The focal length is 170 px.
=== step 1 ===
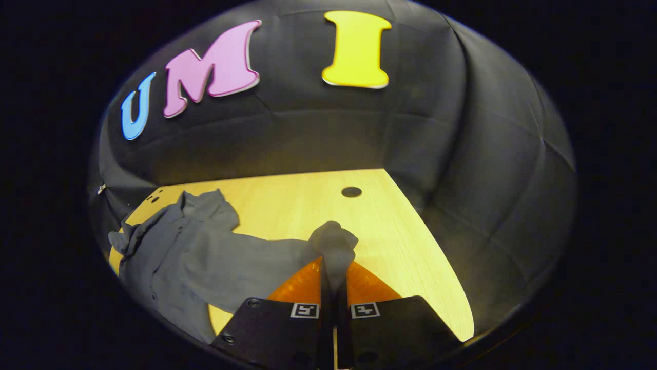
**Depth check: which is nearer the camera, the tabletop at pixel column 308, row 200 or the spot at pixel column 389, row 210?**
The spot at pixel column 389, row 210

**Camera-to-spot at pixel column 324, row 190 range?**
About 43 centimetres

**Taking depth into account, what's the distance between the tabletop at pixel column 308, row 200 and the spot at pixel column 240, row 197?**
About 21 centimetres

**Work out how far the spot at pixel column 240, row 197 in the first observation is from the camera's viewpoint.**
About 43 centimetres

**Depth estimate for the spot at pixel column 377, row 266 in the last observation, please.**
About 22 centimetres

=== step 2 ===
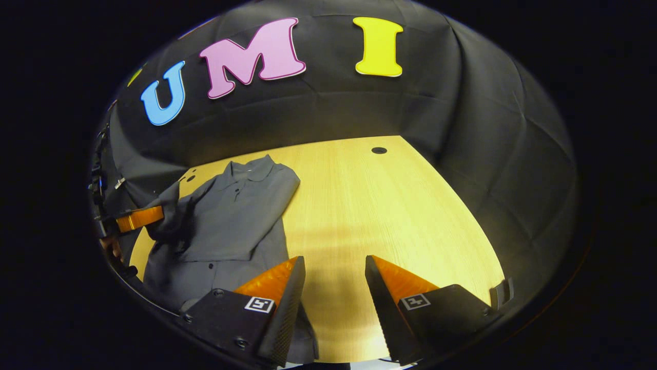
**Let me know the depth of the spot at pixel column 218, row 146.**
About 59 centimetres

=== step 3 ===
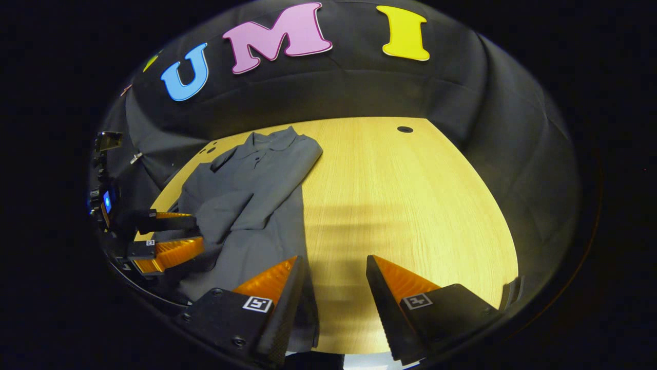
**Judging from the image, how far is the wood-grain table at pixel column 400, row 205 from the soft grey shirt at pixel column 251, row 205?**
About 28 centimetres

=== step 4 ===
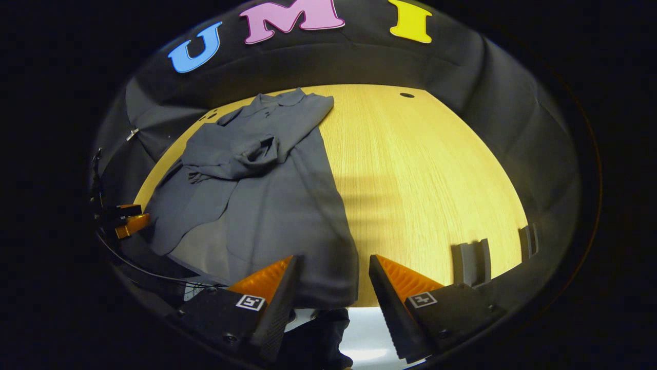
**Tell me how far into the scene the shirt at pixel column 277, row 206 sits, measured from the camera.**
About 21 centimetres

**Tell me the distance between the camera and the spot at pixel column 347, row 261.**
About 16 centimetres

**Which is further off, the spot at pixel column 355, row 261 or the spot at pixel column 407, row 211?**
The spot at pixel column 407, row 211

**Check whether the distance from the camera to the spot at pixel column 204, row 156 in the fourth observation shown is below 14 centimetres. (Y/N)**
N

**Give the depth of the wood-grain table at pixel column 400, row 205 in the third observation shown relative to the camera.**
About 27 centimetres

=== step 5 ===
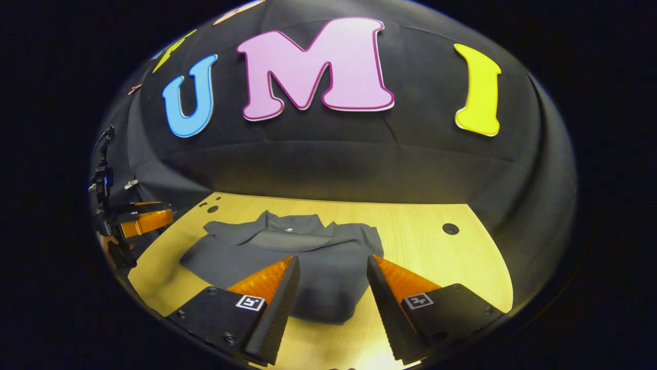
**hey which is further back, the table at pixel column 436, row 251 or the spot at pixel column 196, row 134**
The spot at pixel column 196, row 134

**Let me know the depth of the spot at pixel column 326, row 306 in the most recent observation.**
About 22 centimetres

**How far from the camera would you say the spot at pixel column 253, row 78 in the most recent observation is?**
About 27 centimetres

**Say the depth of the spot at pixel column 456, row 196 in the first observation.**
About 38 centimetres

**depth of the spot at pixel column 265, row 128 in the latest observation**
About 37 centimetres

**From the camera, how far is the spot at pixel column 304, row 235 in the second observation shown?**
About 30 centimetres

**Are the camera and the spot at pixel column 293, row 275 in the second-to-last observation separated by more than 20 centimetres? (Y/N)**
N

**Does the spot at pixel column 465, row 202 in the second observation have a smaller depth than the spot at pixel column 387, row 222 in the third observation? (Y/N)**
N

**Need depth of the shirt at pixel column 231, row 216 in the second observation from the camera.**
About 34 centimetres

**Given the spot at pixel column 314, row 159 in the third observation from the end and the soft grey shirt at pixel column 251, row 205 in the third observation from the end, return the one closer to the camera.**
The soft grey shirt at pixel column 251, row 205 in the third observation from the end

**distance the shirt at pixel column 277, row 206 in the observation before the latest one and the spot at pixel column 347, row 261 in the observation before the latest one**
About 12 centimetres

